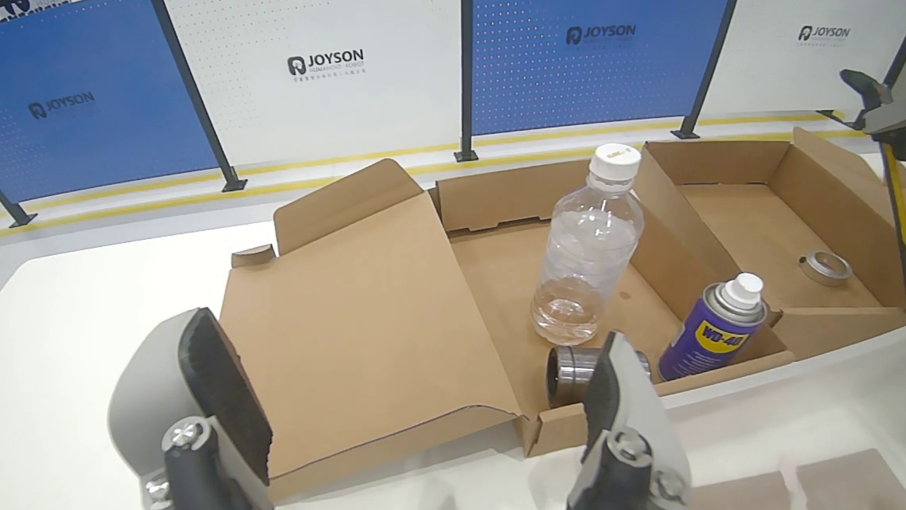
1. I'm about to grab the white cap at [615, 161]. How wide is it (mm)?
approximately 29 millimeters
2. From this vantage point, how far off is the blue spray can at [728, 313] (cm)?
approximately 26.2 centimeters
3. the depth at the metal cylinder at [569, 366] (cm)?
approximately 29.7 centimeters
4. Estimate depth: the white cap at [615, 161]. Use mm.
approximately 245 millimeters
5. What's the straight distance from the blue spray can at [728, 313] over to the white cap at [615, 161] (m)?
approximately 0.137 meters
